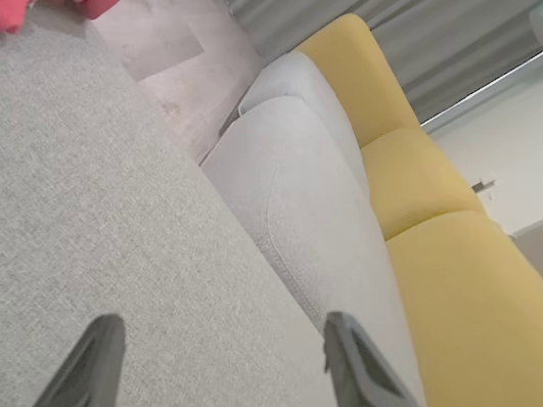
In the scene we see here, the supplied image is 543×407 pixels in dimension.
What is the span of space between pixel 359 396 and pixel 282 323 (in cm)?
31.6

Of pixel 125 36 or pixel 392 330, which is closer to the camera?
pixel 392 330

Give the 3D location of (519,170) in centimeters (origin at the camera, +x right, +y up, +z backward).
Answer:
(111.0, 13.8, -240.0)

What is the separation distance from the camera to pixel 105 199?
0.260 metres

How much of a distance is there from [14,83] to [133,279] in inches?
4.49

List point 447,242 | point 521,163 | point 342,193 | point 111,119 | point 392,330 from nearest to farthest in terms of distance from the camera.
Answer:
point 111,119 < point 392,330 < point 342,193 < point 447,242 < point 521,163

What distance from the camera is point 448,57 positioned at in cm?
367.9

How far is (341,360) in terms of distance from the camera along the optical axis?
0.301ft

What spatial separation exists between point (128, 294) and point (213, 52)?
2385mm

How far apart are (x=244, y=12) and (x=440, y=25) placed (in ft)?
4.239

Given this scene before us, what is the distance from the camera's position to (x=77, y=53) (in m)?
0.336

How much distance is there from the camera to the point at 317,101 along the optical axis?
1902mm

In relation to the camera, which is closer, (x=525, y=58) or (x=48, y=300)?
(x=48, y=300)

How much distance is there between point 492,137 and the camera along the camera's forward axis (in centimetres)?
291.0

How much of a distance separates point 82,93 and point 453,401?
3.079ft

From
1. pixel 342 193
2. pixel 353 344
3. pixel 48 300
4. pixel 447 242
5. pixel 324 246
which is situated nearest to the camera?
pixel 353 344

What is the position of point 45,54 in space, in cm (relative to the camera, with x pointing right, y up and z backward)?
(-13.1, 8.6, -29.4)

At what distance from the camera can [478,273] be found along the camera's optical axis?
133.1 cm

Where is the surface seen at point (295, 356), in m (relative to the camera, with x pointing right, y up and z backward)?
(0.018, -0.116, -0.371)

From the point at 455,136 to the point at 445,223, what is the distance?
1.710 m

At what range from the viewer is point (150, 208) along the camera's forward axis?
0.297m

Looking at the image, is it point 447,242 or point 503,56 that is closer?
point 447,242

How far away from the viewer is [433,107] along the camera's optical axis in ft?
12.466
